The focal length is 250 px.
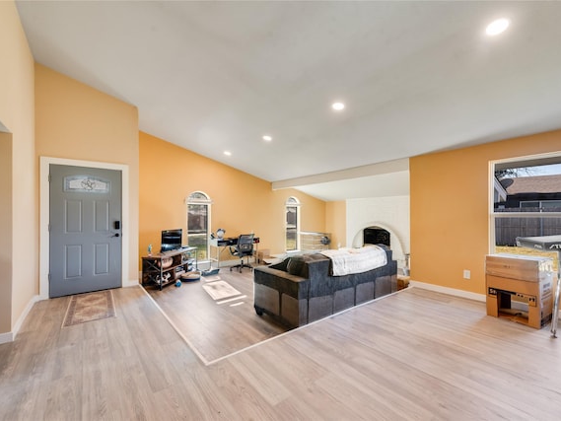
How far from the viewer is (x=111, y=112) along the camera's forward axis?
163 inches

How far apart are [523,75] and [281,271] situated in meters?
3.20

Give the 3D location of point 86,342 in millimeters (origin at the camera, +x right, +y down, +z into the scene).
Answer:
(-1882, 1281, 2458)

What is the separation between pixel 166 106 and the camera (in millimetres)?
4215

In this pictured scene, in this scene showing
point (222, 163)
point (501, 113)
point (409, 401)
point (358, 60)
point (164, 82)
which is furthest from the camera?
point (222, 163)

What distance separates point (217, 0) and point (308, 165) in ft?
12.8

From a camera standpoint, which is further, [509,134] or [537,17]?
[509,134]

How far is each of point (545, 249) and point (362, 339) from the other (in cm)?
199

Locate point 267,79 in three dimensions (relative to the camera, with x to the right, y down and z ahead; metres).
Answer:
(-0.15, -1.57, 3.03)

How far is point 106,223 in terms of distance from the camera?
4.04 meters

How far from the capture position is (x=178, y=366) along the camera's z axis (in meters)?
2.09

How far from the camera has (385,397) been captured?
1.74 m

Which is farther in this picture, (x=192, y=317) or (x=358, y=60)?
(x=192, y=317)

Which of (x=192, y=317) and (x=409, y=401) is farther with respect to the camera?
(x=192, y=317)

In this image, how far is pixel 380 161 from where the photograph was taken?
4876mm

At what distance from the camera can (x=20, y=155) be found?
2855mm

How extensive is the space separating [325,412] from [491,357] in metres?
1.69

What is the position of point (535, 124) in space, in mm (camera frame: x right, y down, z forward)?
(3130, -1051, 3102)

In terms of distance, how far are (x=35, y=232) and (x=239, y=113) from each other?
3.34 m

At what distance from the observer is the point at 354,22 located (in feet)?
6.80

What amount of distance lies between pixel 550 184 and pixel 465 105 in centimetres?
171

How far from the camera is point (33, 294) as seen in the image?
3435 millimetres

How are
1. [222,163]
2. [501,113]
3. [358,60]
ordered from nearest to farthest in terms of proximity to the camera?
[358,60] → [501,113] → [222,163]
